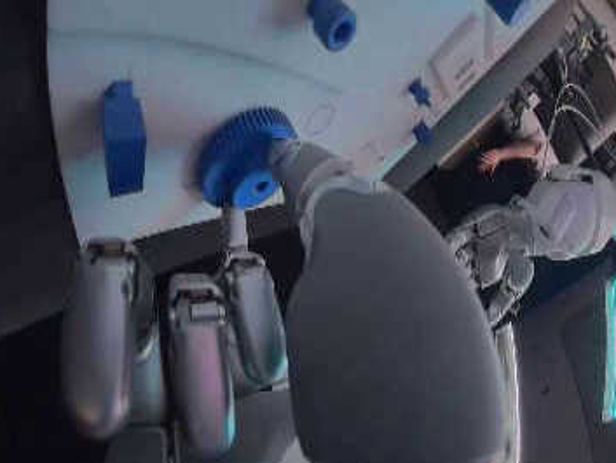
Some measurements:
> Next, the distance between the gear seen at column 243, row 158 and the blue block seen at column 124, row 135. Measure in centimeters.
7.5 cm.
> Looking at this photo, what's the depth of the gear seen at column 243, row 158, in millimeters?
126 mm.
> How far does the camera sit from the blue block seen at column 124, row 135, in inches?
2.2 in.
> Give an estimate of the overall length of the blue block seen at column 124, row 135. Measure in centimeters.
3.3 cm.
